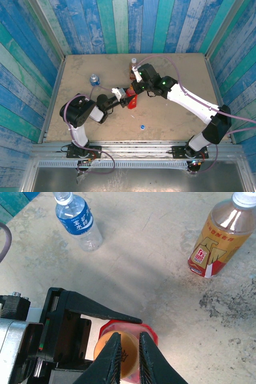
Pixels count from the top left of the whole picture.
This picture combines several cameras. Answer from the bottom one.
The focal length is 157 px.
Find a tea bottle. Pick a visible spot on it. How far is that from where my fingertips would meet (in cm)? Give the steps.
Where the fingertips would meet: pixel (130, 340), depth ≈ 9.6 cm
Tea bottle: pixel (219, 240), depth ≈ 22.8 cm
Ahead = object depth - fingertip depth = 22.8 - 9.6 = 13.2 cm
Right of the fingertips ≈ 13.3 cm
Down from the fingertips ≈ -10.2 cm
Total distance = √(ahead² + right² + down²) = √(13.2² + 13.3² + (-10.2)²) = 21.3 cm
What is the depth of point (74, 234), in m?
0.333
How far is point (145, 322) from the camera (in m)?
0.321
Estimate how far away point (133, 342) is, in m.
0.100
